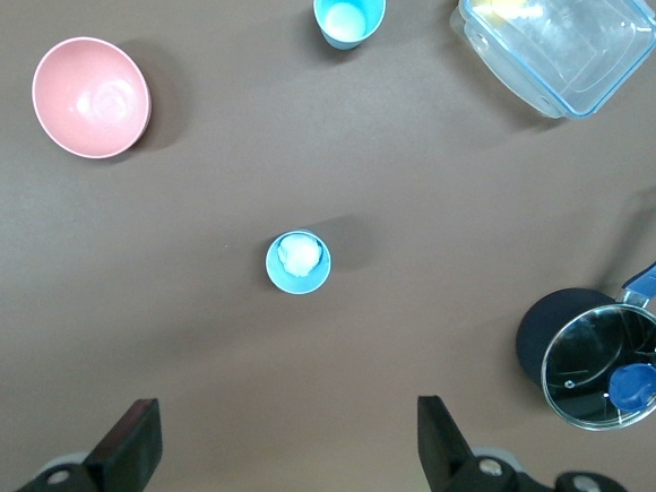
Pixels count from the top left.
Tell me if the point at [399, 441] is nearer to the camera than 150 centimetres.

yes

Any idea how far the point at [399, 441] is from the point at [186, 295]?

38.2 centimetres

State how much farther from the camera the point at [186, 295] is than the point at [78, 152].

8.9 centimetres

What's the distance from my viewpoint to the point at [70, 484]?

10.0 centimetres

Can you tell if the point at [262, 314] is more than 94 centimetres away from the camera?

no

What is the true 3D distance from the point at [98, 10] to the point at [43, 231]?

29.4 centimetres

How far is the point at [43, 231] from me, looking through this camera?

58.1 centimetres

